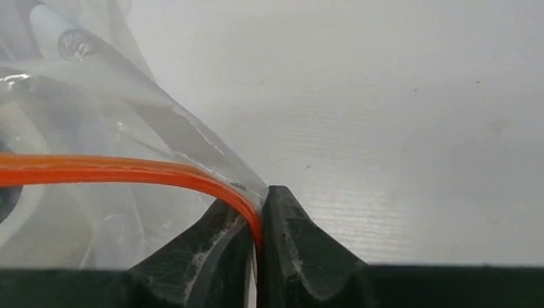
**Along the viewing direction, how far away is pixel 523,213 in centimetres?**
36.6 cm

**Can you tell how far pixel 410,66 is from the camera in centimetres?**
42.1 cm

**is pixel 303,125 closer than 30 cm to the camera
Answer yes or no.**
no

